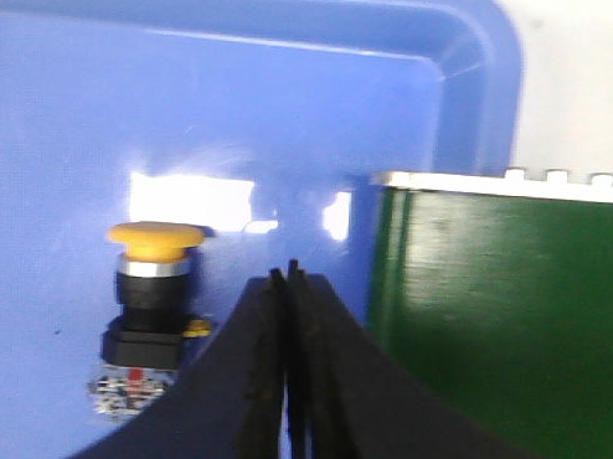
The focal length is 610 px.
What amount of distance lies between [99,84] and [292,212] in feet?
0.326

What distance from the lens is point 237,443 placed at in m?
0.066

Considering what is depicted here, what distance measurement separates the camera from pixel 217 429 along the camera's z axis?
0.069 meters

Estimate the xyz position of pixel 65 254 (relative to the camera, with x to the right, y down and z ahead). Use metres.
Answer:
(-0.104, 0.011, 0.261)

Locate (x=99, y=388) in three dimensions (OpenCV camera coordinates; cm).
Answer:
(-8.0, 6.1, 23.9)

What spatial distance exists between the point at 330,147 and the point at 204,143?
0.054 meters

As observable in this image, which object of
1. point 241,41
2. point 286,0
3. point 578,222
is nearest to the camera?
point 578,222

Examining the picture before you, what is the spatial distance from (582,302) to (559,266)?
0.044 feet

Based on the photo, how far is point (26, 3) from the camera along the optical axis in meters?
0.243

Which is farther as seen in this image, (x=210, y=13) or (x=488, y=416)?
(x=210, y=13)

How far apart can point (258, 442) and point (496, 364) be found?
14.8cm

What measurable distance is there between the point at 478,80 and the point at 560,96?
0.144ft

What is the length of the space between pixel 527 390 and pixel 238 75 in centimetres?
16.1

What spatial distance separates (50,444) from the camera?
0.267 metres

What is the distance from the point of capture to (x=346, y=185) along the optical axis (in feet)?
0.847

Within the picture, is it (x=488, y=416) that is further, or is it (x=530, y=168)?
(x=530, y=168)

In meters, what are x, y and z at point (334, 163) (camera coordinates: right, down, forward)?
(0.012, -0.028, 0.257)

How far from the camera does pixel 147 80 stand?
0.836ft

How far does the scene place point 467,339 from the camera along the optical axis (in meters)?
0.200

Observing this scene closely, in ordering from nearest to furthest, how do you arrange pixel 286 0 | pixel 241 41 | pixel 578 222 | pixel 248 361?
pixel 248 361
pixel 578 222
pixel 286 0
pixel 241 41

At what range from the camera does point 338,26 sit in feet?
0.787

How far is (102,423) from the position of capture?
268 millimetres
